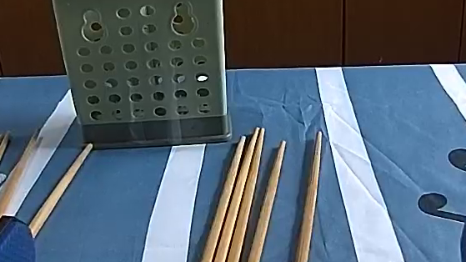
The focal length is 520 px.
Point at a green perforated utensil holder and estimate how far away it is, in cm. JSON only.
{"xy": [152, 62], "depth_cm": 40.2}
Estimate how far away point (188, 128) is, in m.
0.427
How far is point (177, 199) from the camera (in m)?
0.359
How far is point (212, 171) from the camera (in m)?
0.392
